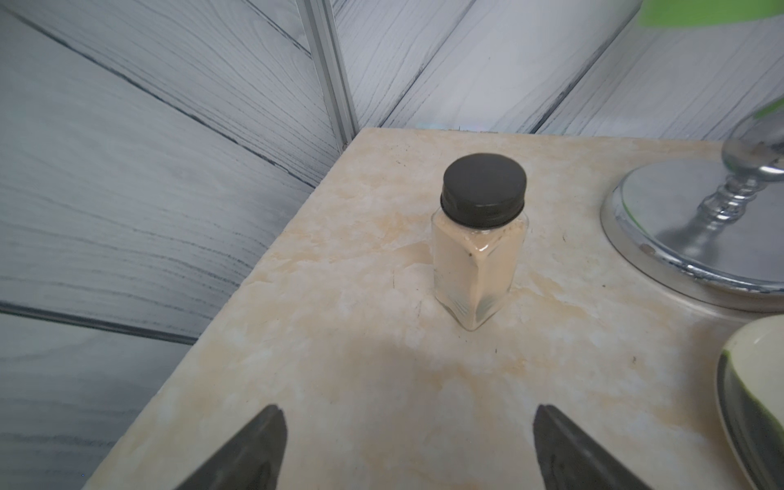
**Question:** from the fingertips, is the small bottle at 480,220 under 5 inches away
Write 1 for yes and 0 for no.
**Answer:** 1

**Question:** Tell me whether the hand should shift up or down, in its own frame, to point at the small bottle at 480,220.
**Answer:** up

